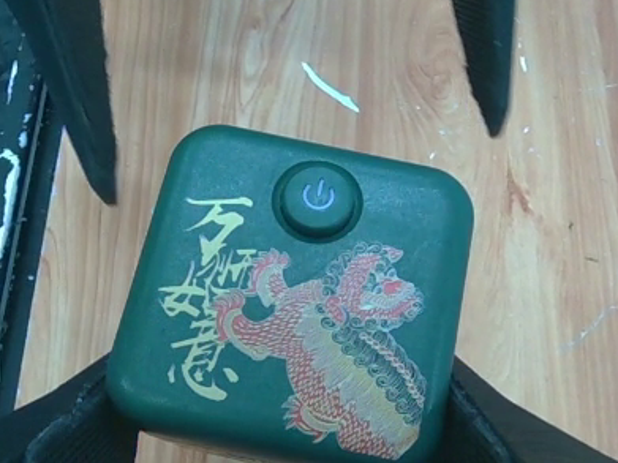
A grasp on the dark green cube seen at <285, 346> requires a jaw opening of about 5.4 centimeters.
From where the picture was taken, the dark green cube seen at <285, 346> is about 11.0 centimeters away.
